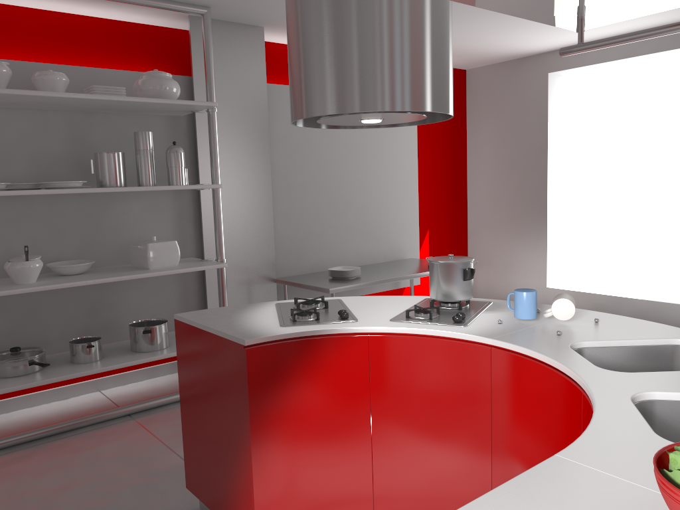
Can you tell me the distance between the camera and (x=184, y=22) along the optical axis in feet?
13.9

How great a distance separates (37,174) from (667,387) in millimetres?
3514

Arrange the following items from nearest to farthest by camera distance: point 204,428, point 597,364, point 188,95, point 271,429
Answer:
point 597,364 < point 271,429 < point 204,428 < point 188,95

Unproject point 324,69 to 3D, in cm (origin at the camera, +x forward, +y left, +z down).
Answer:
(207, 5, -65)

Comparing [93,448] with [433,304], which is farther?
[93,448]

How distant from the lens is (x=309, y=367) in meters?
2.17

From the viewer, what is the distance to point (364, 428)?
2.21 m

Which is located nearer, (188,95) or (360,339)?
(360,339)

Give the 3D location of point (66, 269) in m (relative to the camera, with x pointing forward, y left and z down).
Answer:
(3.44, 1.60, 0.09)

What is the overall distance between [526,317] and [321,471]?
95 centimetres

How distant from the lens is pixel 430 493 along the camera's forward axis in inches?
85.6

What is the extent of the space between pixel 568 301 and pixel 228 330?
123 centimetres

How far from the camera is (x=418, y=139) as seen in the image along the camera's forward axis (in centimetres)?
606

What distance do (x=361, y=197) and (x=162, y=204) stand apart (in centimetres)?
183

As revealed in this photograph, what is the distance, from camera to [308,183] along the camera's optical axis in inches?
192

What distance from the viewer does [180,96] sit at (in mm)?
4136

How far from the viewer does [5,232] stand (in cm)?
352

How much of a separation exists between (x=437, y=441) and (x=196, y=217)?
8.93ft

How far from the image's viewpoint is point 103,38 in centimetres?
407

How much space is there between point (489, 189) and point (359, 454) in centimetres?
465

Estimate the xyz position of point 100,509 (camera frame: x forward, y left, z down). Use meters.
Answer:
(2.64, 1.07, 1.14)

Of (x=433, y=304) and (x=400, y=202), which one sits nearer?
(x=433, y=304)

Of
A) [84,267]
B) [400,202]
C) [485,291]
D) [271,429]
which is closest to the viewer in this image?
[271,429]
